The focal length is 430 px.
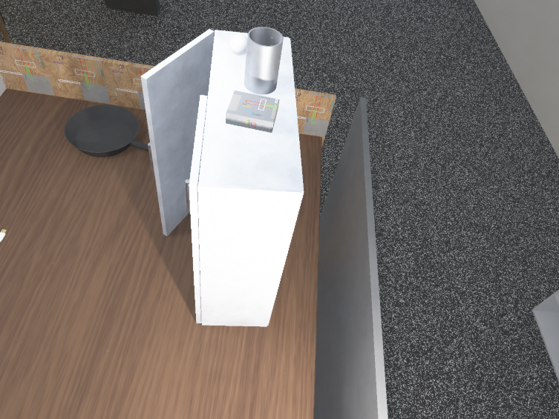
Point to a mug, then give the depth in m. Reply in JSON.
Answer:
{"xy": [263, 60], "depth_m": 0.814}

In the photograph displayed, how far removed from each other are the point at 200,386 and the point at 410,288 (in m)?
1.632

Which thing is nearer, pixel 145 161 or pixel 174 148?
pixel 174 148

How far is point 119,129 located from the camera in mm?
1535

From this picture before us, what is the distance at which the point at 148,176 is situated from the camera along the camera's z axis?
1424mm

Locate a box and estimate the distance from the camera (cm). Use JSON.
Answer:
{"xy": [252, 111], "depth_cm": 79.9}

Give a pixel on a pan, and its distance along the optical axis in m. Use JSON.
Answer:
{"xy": [103, 130], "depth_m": 1.520}

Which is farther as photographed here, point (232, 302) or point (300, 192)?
point (232, 302)

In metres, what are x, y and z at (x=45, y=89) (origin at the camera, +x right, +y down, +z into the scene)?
(-0.851, -0.438, 1.584)

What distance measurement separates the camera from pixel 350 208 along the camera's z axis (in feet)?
4.670

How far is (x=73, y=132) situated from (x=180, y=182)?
546 millimetres

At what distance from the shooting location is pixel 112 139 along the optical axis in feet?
4.918

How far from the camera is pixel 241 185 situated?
0.720 metres

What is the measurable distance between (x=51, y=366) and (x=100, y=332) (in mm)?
127

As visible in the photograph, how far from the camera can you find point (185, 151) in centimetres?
114.6

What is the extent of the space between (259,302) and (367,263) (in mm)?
296

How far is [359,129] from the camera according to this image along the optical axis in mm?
1455

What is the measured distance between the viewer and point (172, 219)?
126.5 centimetres

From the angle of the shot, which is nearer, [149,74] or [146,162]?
[149,74]

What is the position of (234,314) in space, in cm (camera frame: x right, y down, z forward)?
(-11.4, 26.5, 109.1)
